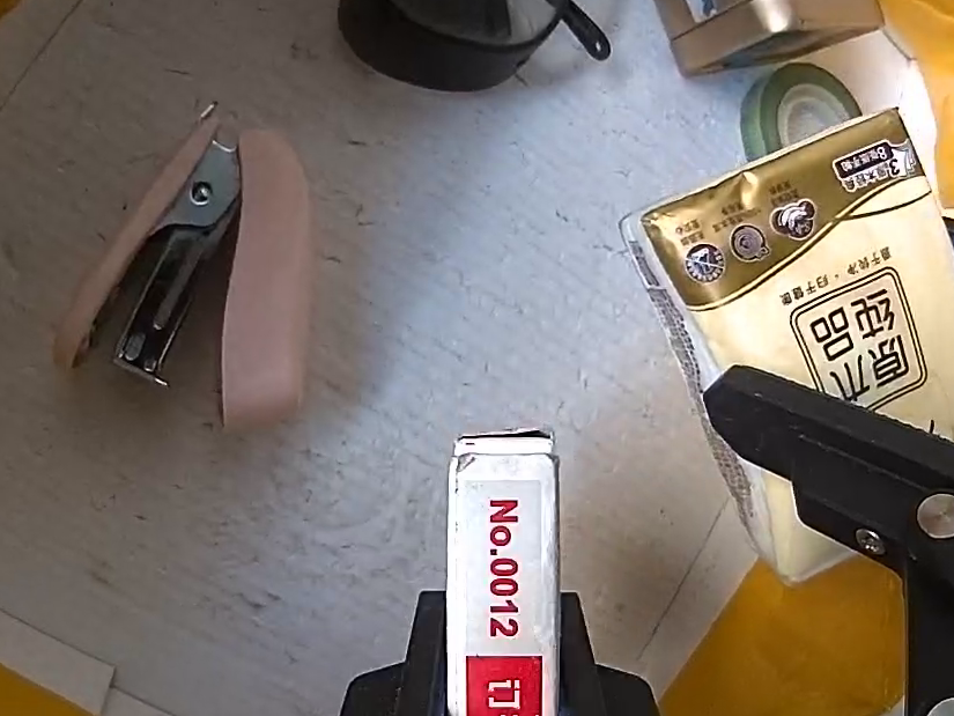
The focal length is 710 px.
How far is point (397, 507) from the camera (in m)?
0.164
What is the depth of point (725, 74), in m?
0.179
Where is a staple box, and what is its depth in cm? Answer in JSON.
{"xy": [502, 648], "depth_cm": 8.8}
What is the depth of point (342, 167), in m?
0.150
